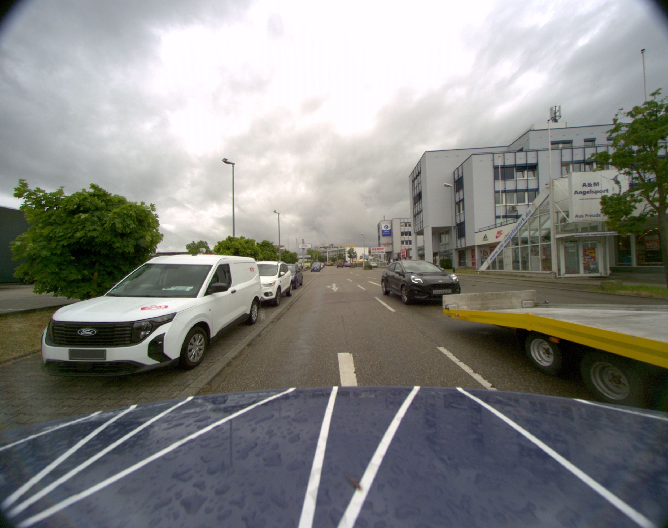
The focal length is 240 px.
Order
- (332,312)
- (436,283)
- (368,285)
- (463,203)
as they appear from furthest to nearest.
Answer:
(463,203) > (368,285) > (332,312) > (436,283)

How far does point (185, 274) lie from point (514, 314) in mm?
6798

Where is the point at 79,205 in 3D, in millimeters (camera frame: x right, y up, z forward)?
(-5351, 1228, 5149)

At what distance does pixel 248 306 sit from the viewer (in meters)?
5.89

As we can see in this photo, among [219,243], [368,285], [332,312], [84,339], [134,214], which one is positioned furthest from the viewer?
[368,285]

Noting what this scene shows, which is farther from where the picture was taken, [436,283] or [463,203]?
[463,203]

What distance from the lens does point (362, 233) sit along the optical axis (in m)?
60.8

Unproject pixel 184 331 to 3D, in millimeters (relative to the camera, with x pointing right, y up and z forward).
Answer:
(-2102, -946, 3415)

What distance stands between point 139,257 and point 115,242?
0.95 m

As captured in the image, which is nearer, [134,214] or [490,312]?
[490,312]

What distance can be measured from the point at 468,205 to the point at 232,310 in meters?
32.8

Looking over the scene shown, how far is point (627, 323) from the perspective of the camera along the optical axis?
3.53 metres

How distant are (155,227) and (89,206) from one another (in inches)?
70.0

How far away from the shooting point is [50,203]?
5.63 m

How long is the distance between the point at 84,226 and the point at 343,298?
8707 millimetres

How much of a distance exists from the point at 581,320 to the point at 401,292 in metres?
4.69

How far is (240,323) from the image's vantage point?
5492 millimetres

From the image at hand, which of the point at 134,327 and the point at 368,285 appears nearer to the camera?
the point at 134,327

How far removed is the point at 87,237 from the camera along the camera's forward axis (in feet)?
16.4

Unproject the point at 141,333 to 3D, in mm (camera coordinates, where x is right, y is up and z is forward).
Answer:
(-2382, -862, 3009)

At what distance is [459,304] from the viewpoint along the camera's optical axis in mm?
5295

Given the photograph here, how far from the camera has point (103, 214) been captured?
5.47m

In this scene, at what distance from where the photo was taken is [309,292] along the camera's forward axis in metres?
14.0
